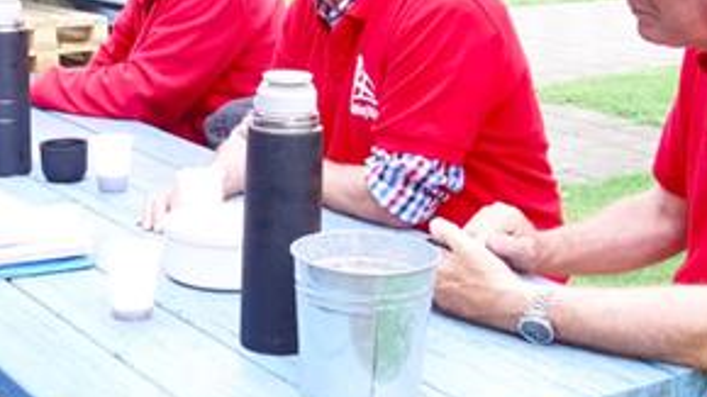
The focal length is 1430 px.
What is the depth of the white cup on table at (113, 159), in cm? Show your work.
Opposite edges: (111, 132), (111, 193)
True size ~ 12.5 cm
Size in the image = 193 - 132 = 61 px
Distance = focal length * true size / size in the image = 1430 * 12.5 / 61 = 293.0 cm
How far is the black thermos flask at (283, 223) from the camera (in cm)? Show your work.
Opposite edges: (286, 69), (277, 357)
True size ~ 37.7 cm
Size in the image = sqrt((286 - 277)**2 + (357 - 69)**2) = 288 px
Distance = focal length * true size / size in the image = 1430 * 37.7 / 288 = 187.2 cm
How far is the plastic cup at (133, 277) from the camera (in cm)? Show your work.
Opposite edges: (134, 234), (134, 321)
True size ~ 12.7 cm
Size in the image = 321 - 234 = 87 px
Distance = focal length * true size / size in the image = 1430 * 12.7 / 87 = 208.7 cm
